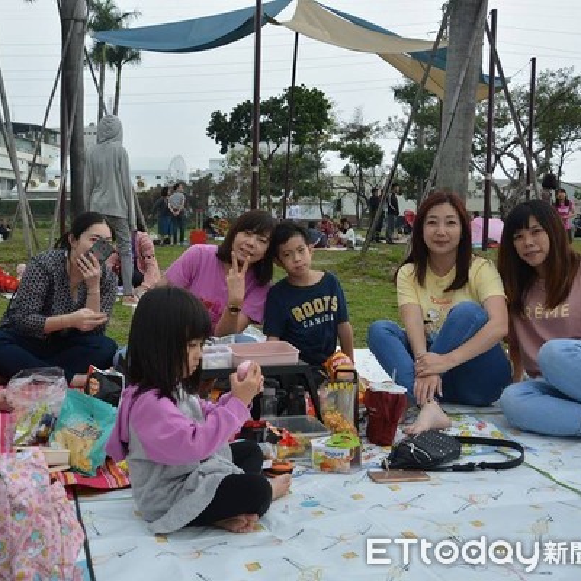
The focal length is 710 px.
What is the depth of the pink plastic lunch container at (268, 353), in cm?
284.0
